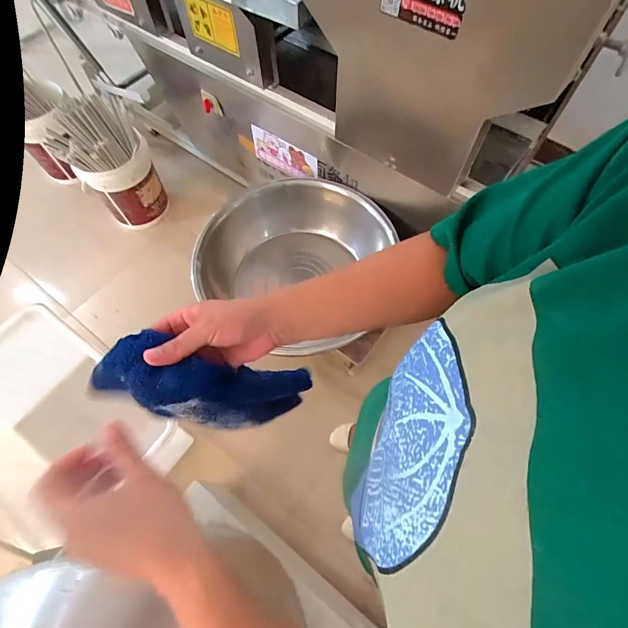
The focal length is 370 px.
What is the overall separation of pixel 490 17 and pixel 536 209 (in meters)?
0.573

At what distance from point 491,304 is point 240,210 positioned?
3.231ft

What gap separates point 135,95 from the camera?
1564mm

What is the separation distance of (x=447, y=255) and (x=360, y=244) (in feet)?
3.289

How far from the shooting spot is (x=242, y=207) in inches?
43.04

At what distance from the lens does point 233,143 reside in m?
1.525

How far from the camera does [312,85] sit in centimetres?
140.5

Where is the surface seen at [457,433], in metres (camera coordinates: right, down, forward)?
(0.081, 0.068, 0.208)

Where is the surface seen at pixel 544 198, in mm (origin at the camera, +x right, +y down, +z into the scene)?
(166, -83, 264)

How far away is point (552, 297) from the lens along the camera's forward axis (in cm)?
18.7

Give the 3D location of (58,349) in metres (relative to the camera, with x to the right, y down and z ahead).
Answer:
(-0.959, 0.132, 1.382)

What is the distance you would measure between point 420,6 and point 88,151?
113.3 centimetres

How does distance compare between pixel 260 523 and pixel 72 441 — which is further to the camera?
pixel 72 441

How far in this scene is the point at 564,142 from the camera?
1719 millimetres

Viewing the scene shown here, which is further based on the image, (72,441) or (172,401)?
(72,441)

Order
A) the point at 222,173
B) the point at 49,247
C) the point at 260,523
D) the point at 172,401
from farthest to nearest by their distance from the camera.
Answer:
the point at 222,173, the point at 49,247, the point at 260,523, the point at 172,401

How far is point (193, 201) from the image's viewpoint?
185.0cm

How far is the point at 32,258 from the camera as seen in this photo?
60.38 inches

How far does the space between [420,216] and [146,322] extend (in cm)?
114.6

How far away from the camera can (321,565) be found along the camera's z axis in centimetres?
111.4

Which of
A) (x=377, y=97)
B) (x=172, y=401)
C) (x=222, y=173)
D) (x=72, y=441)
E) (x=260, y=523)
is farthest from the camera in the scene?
(x=222, y=173)

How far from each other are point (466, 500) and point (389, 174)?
117.9cm

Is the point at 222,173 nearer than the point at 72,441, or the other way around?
the point at 72,441
